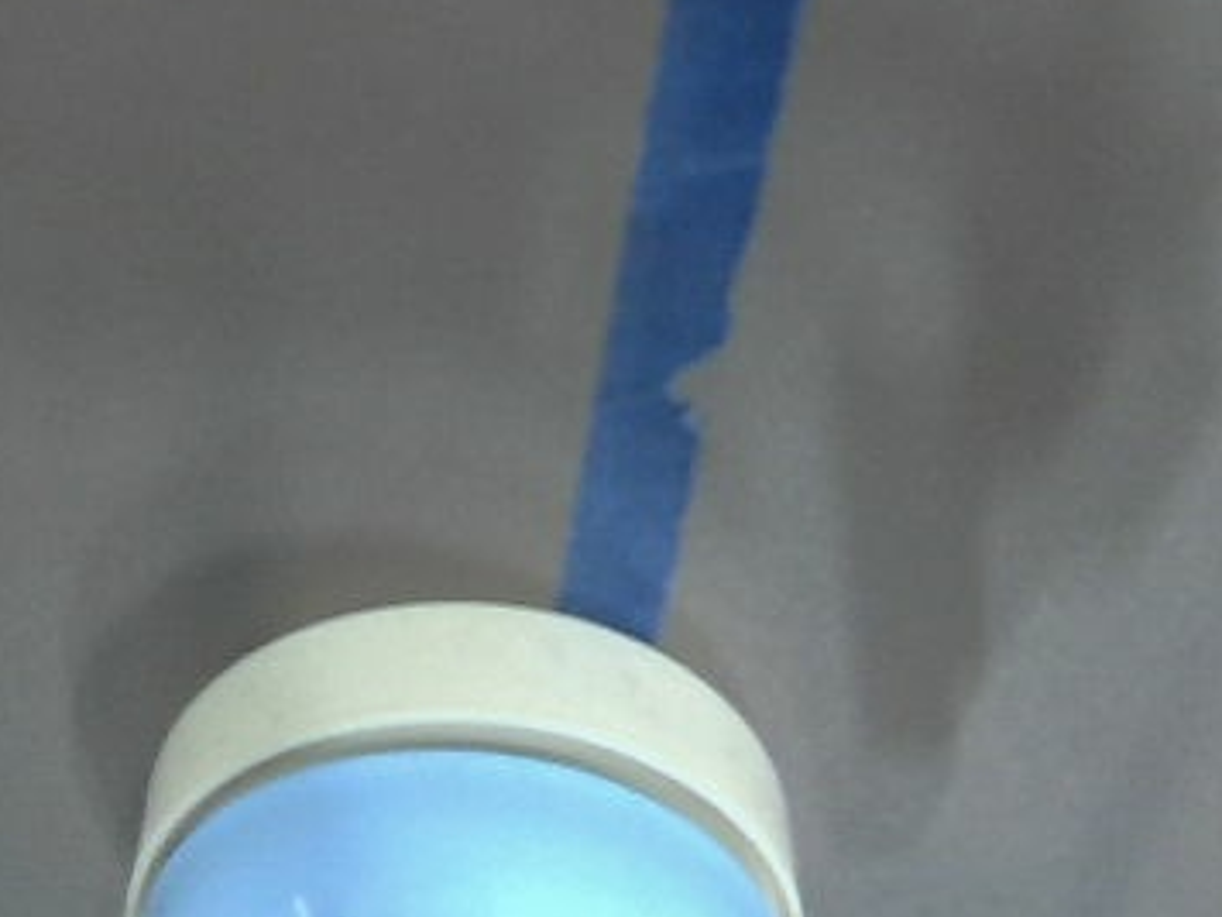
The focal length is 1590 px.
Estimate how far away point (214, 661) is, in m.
0.152
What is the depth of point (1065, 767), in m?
0.154
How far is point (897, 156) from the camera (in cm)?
12.3
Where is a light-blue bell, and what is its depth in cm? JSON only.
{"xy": [451, 829], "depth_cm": 12.6}
